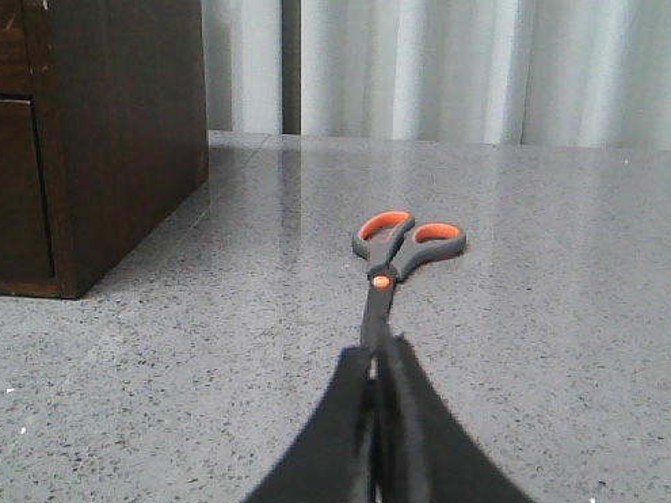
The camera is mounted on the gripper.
I want the depth gap: how far behind the surface at (232,465) is the surface at (517,309)? No need to be exact.
121 millimetres
I want the depth gap: how far behind the surface at (186,502) is the scissors at (399,248)? No need to be exact.
210 millimetres
I want the depth gap: how far behind the surface at (519,452) is the surface at (240,282)? No need to be exact.
141 millimetres
I want the depth gap: how far behind the surface at (594,350) is the surface at (176,27)? No need to be exact.
152 millimetres
Next, the distance between the scissors at (399,248) and the surface at (519,452). No need to be exact.
205 millimetres
